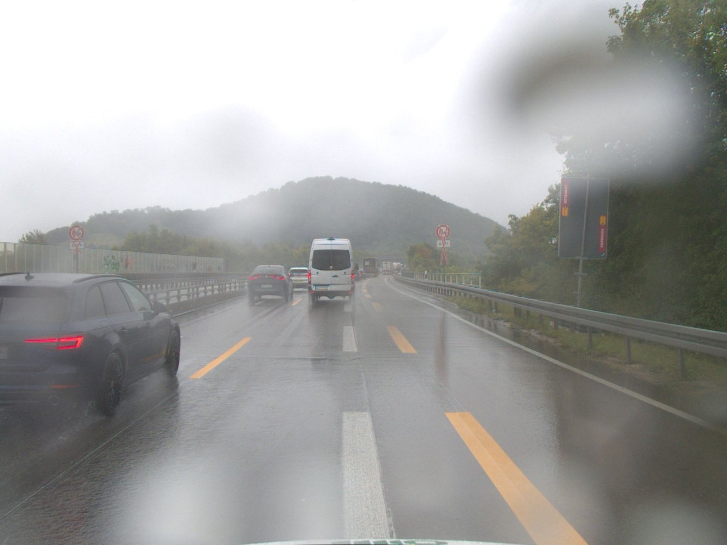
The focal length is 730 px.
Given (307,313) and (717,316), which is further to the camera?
(307,313)

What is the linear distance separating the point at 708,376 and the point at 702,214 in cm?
856

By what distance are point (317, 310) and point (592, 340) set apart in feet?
53.2

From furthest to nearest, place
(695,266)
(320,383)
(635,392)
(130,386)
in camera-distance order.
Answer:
1. (320,383)
2. (695,266)
3. (635,392)
4. (130,386)

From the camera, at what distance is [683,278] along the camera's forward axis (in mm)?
18918

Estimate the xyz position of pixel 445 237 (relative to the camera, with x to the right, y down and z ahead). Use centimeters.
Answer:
(425, -172, 3821)

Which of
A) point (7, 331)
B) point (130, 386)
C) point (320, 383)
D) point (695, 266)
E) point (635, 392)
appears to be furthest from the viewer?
point (320, 383)

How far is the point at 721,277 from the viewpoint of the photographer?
17390 millimetres

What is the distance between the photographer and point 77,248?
3600 cm

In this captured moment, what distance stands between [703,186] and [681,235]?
223cm

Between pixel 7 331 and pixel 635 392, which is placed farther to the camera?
pixel 635 392

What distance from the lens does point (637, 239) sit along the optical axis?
23136 millimetres

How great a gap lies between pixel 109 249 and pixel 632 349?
29.4 metres

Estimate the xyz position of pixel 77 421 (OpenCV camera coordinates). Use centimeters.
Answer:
(-247, 123, 629)

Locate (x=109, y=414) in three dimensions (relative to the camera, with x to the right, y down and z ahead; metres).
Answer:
(-2.54, 1.35, 7.29)

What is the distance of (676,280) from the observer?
19.7 meters

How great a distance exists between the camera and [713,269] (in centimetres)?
1828

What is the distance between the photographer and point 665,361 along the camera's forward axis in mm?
11888

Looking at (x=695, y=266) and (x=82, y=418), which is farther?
(x=695, y=266)

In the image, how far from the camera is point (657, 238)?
2093 centimetres

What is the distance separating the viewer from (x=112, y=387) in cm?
634

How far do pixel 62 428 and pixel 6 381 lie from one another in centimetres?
60

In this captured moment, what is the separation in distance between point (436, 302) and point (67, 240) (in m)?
18.7
